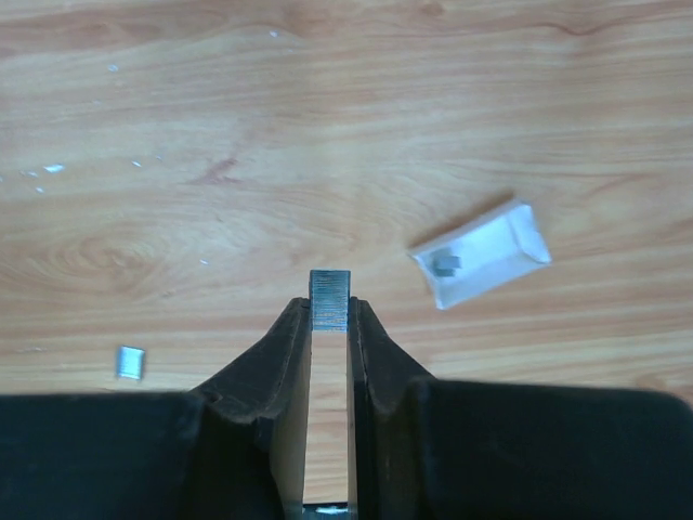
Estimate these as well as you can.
I need to know: is the surface at (486,92) nearer the camera than the surface at (646,294) is? Yes or no?

yes

Say the depth of the surface at (500,112).

200mm

From where this photo was taken, how far away is the surface at (87,104)?

194mm

What's the camera's distance to the surface at (648,142)?

206mm

